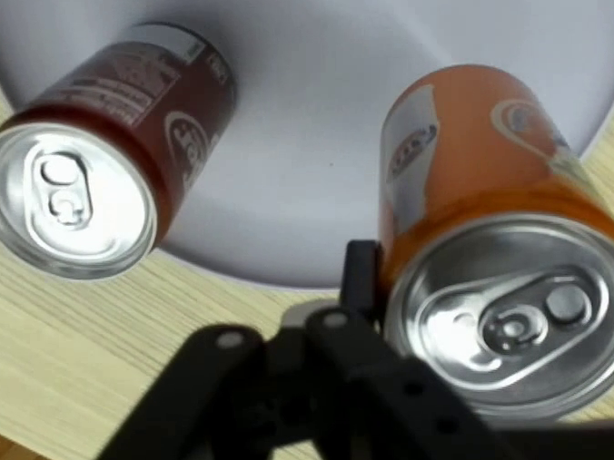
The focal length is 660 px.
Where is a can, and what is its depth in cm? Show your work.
Location: (95, 157)
Endpoints: (50, 87), (175, 212)
Apparent size = √((175 − 50)² + (212 − 87)²) = 177 px
True size ≈ 5.2 cm
Depth = focal length × true size / apparent size = 660 × 5.2 / 177 = 19.4 cm
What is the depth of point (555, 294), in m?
0.137
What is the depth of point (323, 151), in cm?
30.0
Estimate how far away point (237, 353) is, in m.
0.112
